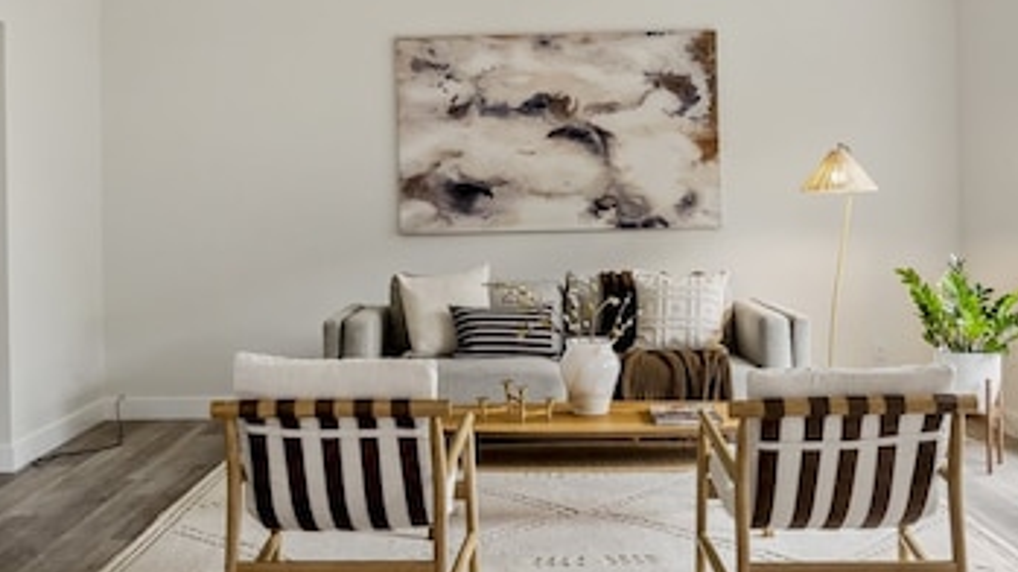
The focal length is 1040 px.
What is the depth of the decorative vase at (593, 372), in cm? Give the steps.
Opposite edges: (589, 337), (589, 416)
Physical span ≈ 33.6 cm
Apparent span = 416 - 337 = 79 px
Depth = focal length * physical span / apparent span = 1040 * 33.6 / 79 = 442.3 cm
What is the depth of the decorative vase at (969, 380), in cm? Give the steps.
Opposite edges: (989, 352), (989, 421)
Physical span ≈ 31.9 cm
Apparent span = 421 - 352 = 69 px
Depth = focal length * physical span / apparent span = 1040 * 31.9 / 69 = 480.8 cm
